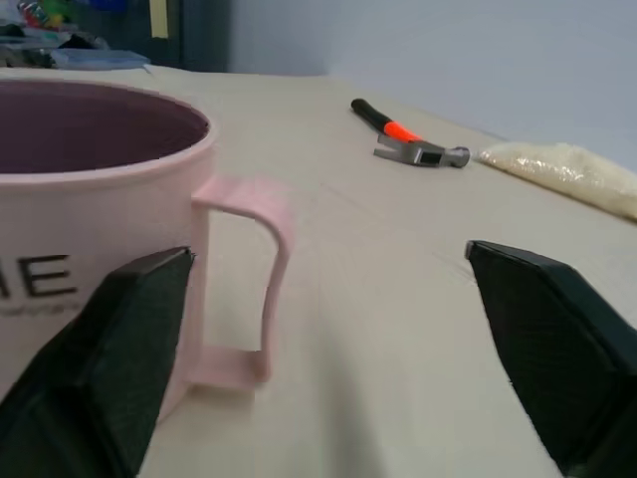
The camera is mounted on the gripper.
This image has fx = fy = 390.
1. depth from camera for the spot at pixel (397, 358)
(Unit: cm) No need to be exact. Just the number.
18
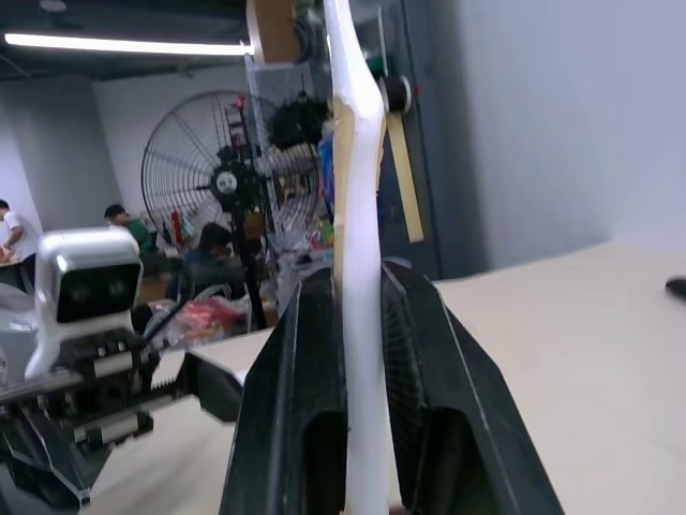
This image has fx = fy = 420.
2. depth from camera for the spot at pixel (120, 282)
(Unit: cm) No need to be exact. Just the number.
23
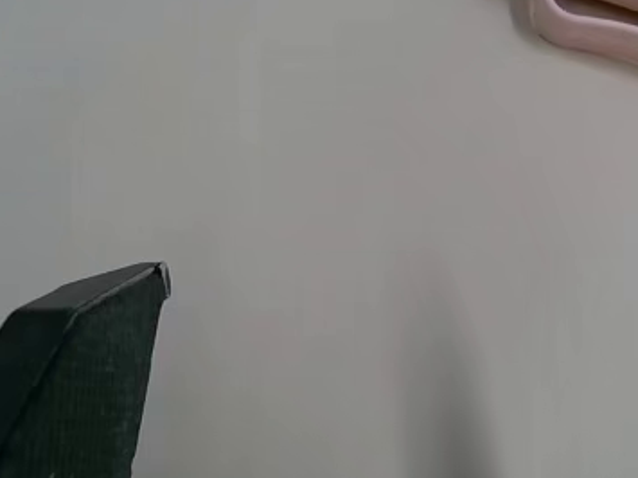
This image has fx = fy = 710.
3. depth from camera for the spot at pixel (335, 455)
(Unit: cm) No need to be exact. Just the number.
14
